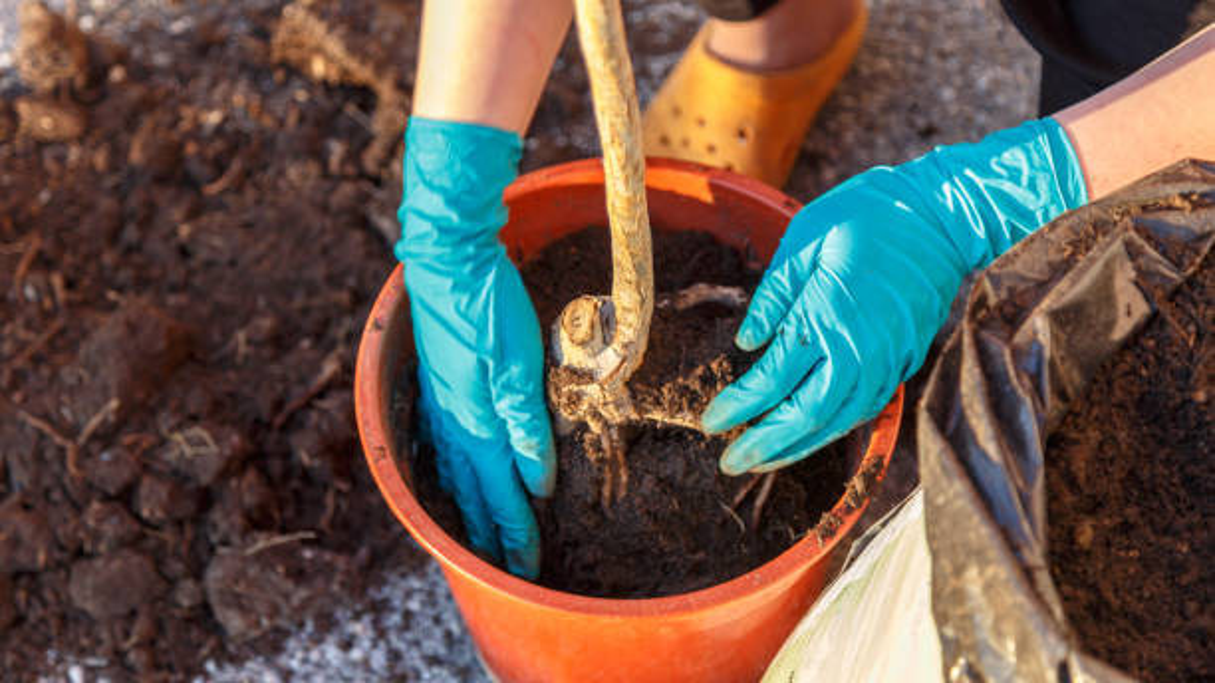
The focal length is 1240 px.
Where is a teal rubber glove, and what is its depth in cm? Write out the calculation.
Position in the image: (475, 336)
Endpoints: (443, 122), (511, 570)
Size in pixels = √((511 − 443)² + (570 − 122)²) = 453 px
True size ≈ 22.9 cm
Distance from the camera = focal length × true size / size in pixels = 1240 × 22.9 / 453 = 62.7 cm
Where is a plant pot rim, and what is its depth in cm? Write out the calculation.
Position in the image: (523, 588)
Endpoints: (356, 409), (892, 445)
Size in pixels = √((892 − 356)² + (445 − 409)²) = 537 px
True size ≈ 25.7 cm
Distance from the camera = focal length × true size / size in pixels = 1240 × 25.7 / 537 = 59.3 cm
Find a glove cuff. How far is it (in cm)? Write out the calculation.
Position in the image: (1001, 187)
Endpoints: (934, 209), (1079, 161)
Size in pixels = √((1079 − 934)² + (209 − 161)²) = 153 px
True size ≈ 7.4 cm
Distance from the camera = focal length × true size / size in pixels = 1240 × 7.4 / 153 = 60.0 cm
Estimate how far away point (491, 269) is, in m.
0.630
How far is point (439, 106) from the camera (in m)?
0.626
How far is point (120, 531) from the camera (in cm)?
74.5
